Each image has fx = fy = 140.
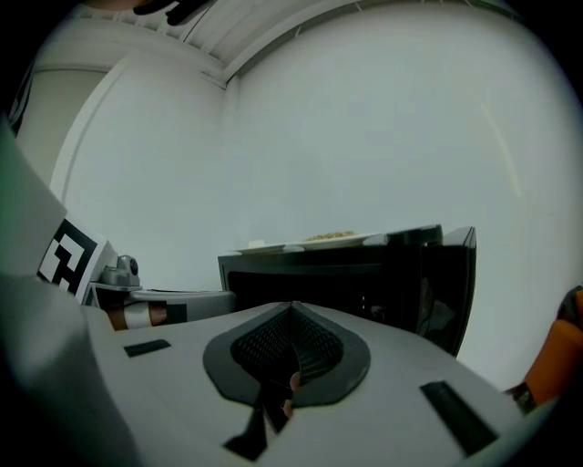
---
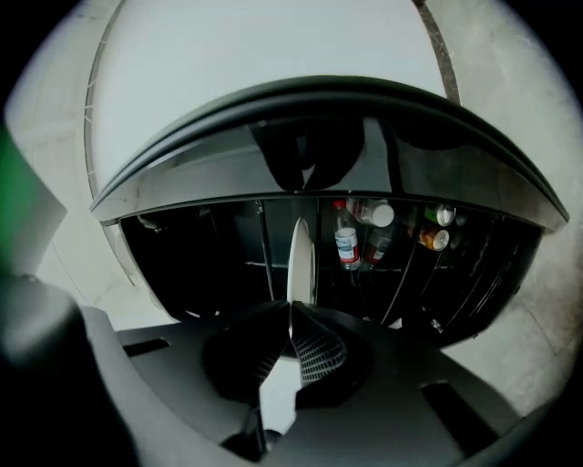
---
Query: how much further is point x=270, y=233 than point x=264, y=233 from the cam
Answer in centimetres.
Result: 30.0
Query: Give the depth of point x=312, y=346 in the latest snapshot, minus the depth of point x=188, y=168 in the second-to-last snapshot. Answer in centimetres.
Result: -58.4
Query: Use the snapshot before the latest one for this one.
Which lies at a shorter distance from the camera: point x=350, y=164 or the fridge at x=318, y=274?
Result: fridge at x=318, y=274
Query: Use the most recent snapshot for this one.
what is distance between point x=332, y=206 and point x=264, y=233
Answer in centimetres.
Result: 26.3
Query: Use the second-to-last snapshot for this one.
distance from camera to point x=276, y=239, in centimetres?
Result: 64.9
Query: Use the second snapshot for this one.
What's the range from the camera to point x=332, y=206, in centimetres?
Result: 37.1
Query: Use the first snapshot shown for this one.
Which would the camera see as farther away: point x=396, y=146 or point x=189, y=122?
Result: point x=189, y=122
